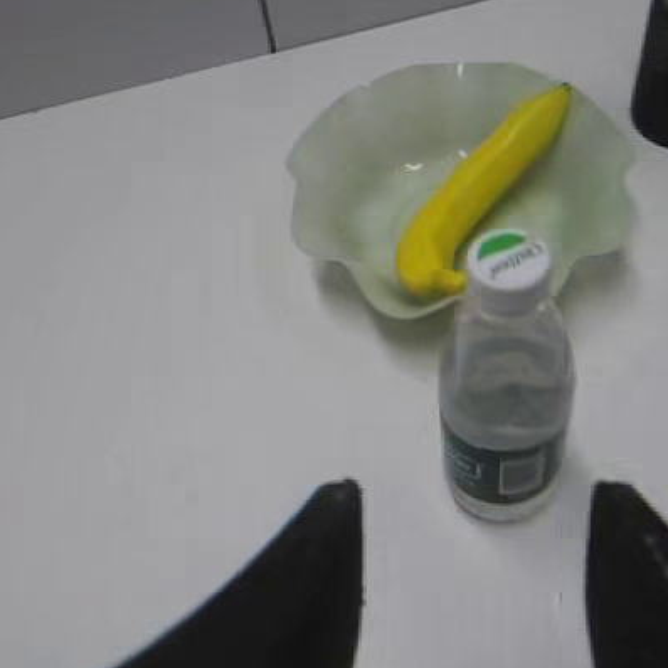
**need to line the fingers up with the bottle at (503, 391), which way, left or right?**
right

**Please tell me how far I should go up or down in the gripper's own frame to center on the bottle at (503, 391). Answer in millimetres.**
67 millimetres down

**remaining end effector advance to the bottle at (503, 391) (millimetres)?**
196 millimetres

